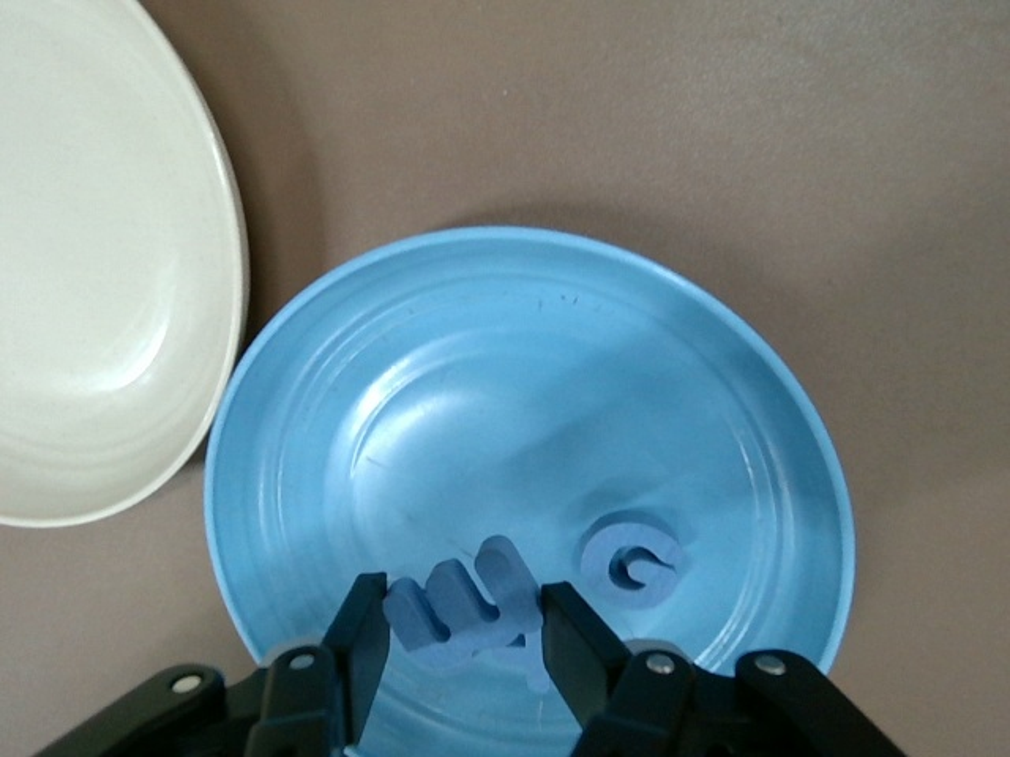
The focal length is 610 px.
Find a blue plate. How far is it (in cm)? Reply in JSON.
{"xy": [467, 385], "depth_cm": 19.7}
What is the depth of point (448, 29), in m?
0.176
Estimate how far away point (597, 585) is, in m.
0.199
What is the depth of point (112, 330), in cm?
21.7
